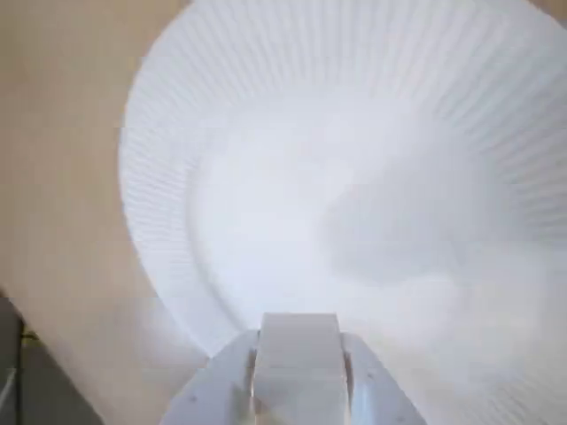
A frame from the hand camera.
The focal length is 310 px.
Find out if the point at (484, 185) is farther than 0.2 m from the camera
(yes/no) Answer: No.
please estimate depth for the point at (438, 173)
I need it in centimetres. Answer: 9.3
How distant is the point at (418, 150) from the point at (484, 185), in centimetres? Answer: 2.1
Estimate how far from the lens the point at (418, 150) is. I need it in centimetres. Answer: 9.3
